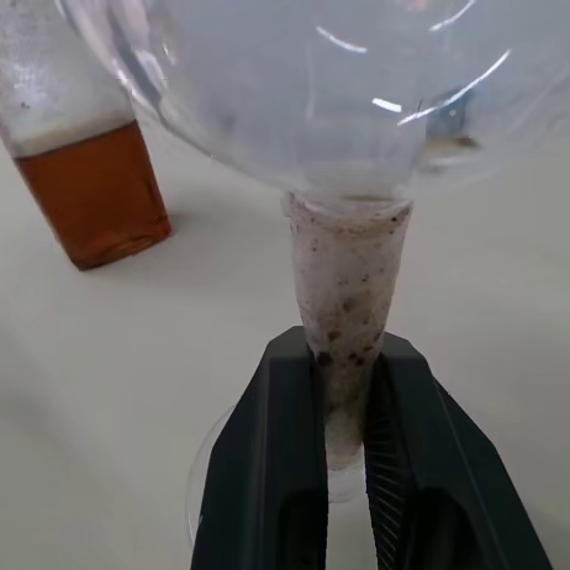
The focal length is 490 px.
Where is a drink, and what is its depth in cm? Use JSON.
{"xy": [94, 188], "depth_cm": 22.9}
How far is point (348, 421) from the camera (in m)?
0.085
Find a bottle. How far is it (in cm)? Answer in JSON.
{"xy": [61, 114], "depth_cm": 21.1}
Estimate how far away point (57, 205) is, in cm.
22.5
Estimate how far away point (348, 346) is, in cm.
7.3
